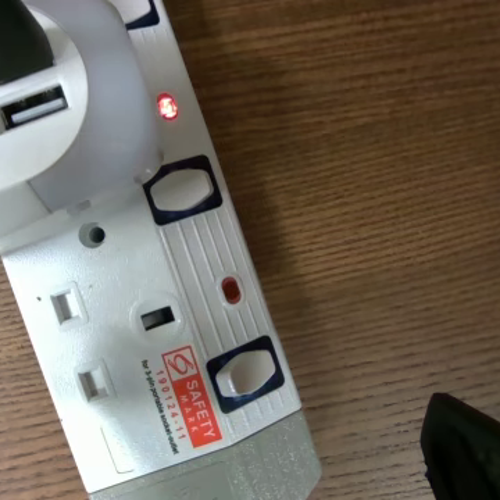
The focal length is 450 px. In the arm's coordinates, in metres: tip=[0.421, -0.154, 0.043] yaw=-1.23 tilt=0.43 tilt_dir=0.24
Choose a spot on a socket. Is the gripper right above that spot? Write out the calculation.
Socket: at (168, 349)
Going straight down, the gripper lands at: (202, 377)
Gap right in the image ≈ -0.009 m
Gap up in the image ≈ 0.007 m
Image right, in the arm's axes = (cos(yaw), sin(yaw)) = (cos(-1.23), sin(-1.23)) = (0.334, -0.942)
Image up, in the arm's axes = (-sin(yaw), cos(yaw)) = (0.942, 0.334)
Move = gap right · image right + gap up · image up = -0.009 · (0.334, -0.942) + 0.007 · (0.942, 0.334) = (0.004, 0.011) m
Goal = tip + move = (0.421, -0.154) + (0.004, 0.011) = (0.425, -0.143) m
Length of the move = √(0.004² + 0.011²) = 0.012 m
Lined up (within 0.02 m)? 0.012 < 0.02, so yes
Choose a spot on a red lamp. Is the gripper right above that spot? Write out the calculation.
Red lamp: at (167, 106)
Going straight down, the gripper lands at: (202, 377)
Gap right in the image ≈ -0.009 m
Gap up in the image ≈ 0.072 m
Image right, in the arm's axes = (cos(yaw), sin(yaw)) = (cos(-1.23), sin(-1.23)) = (0.334, -0.942)
Image up, in the arm's axes = (-sin(yaw), cos(yaw)) = (0.942, 0.334)
Move = gap right · image right + gap up · image up = -0.009 · (0.334, -0.942) + 0.072 · (0.942, 0.334) = (0.065, 0.033) m
Goal = tip + move = (0.421, -0.154) + (0.065, 0.033) = (0.486, -0.121) m
Length of the move = √(0.065² + 0.033²) = 0.073 m
Lined up (within 0.02 m)? 0.073 ≥ 0.02, so no
